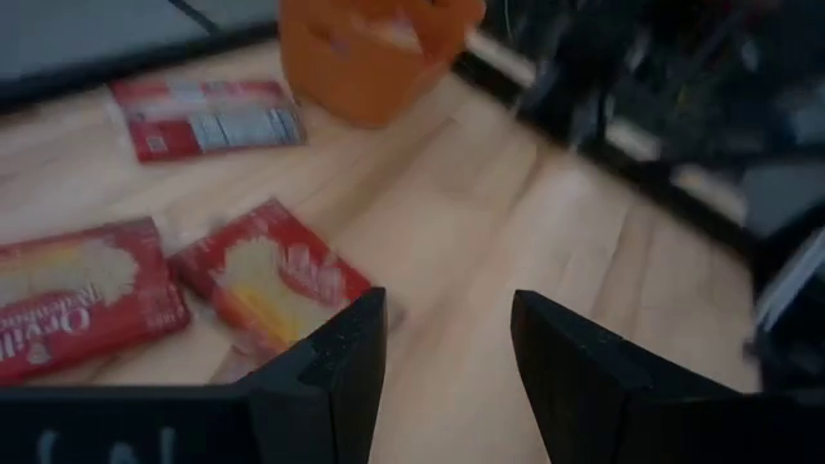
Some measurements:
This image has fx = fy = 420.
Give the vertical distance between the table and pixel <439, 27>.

It's 58 mm up.

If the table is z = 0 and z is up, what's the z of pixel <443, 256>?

It's 0 mm up.

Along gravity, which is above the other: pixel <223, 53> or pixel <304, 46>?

Pixel <304, 46> is higher.

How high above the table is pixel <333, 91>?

It's 31 mm up.

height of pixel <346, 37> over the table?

Its height is 102 mm.

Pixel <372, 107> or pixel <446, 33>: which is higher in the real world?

Pixel <446, 33> is higher.

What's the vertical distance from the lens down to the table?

The camera is at 306 mm.

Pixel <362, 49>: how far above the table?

Its height is 99 mm.

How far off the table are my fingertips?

I'd estimate 219 mm.

